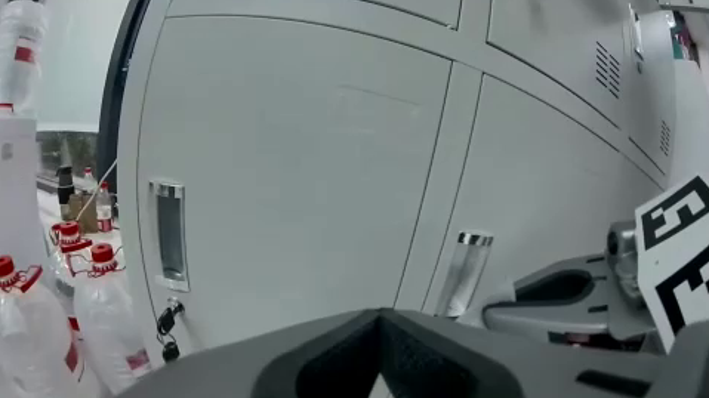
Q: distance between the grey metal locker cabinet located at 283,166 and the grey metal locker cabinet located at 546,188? approximately 26.0 centimeters
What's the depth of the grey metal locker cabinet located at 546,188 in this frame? approximately 20.7 centimeters
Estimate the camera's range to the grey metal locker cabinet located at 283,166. approximately 16.5 centimeters
